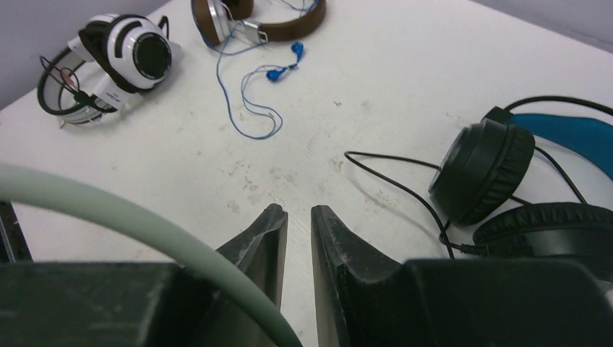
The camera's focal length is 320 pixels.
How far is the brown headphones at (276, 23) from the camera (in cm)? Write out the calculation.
Actual span ≈ 19.4 cm
Opposite edges: (196, 23), (320, 23)
Span in the image = 320 − 196 = 124 px
Depth = focal length × actual span / span in the image = 320 × 19.4 / 124 = 50.1 cm
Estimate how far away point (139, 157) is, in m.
0.441
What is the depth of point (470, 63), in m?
0.424
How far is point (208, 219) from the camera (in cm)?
37.5
